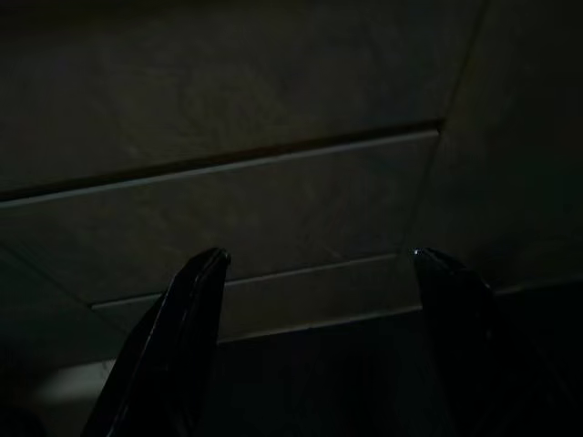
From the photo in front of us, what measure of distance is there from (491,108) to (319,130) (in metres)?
0.167

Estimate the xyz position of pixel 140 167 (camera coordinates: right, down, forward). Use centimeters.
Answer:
(-14.9, -4.8, 35.6)

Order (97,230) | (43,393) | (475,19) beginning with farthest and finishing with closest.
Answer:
(43,393) > (97,230) > (475,19)

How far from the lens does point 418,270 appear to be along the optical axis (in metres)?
0.108

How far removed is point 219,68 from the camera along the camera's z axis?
28.6 cm

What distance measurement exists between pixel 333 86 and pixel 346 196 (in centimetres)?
14.8

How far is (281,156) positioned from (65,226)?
0.252 m

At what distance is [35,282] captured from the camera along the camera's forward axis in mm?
487

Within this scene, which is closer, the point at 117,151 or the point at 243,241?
the point at 117,151

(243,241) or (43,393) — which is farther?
(43,393)

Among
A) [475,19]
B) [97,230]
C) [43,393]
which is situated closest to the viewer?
[475,19]

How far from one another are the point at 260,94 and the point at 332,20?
0.080 metres

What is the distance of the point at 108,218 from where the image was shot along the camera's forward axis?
403mm

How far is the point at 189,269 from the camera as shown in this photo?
8.9 centimetres

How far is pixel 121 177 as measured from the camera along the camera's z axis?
0.362m

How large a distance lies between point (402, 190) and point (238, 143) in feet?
0.662

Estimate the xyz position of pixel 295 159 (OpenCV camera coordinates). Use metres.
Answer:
(0.001, -0.058, 0.372)

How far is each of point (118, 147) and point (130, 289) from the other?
271 millimetres

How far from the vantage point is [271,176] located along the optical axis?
1.268 feet

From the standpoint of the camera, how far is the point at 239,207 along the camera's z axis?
1.375 feet

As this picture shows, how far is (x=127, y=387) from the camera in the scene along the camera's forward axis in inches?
2.39

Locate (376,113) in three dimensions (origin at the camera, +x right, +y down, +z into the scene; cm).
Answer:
(7.6, -9.6, 34.1)
